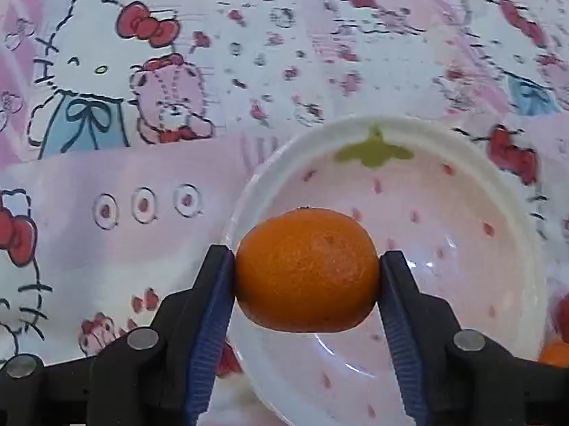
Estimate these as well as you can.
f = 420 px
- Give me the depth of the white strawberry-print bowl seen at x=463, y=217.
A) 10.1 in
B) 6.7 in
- A)
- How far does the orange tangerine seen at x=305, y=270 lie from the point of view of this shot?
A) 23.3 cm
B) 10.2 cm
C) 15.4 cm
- B)
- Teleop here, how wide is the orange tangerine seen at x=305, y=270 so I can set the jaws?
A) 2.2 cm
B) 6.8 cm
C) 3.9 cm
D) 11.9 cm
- C)
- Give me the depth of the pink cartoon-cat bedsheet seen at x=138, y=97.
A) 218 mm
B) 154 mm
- A)
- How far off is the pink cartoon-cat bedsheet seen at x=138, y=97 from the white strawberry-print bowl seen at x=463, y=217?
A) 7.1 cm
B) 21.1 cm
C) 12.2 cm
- B)
